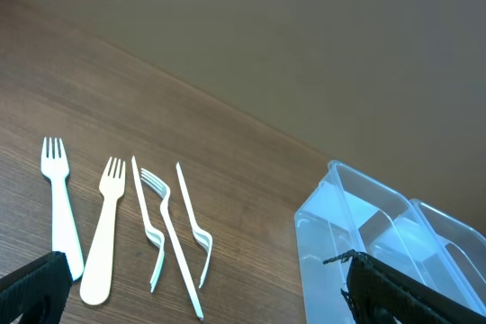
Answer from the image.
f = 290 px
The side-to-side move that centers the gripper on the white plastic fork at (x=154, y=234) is 0.06 meters to the left.
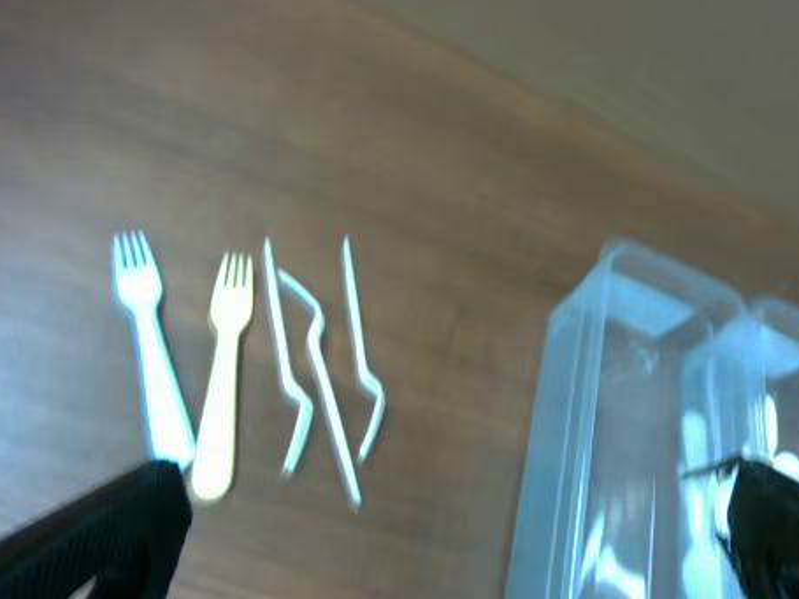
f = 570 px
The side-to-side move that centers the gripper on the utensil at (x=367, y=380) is 0.07 meters to the left.
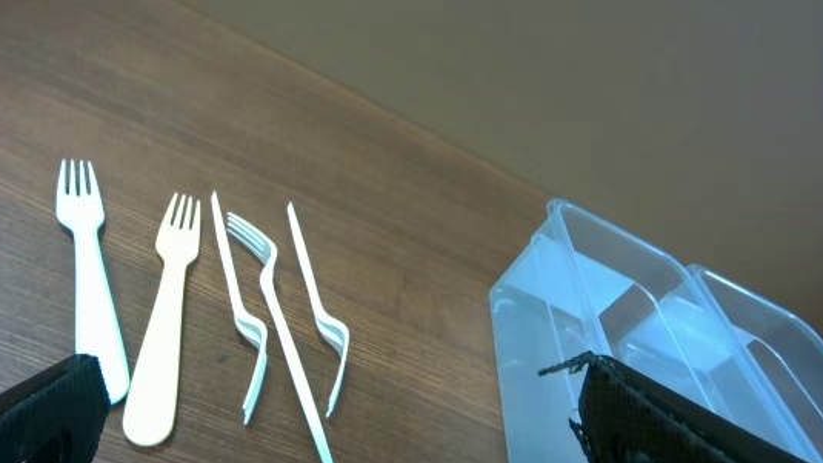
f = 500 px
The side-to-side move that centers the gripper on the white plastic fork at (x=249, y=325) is 0.06 meters to the left.
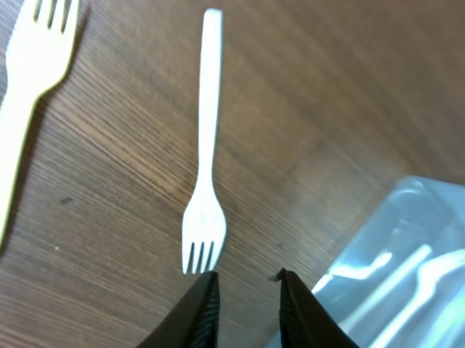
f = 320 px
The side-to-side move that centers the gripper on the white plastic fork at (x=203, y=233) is 0.03 meters to the left.
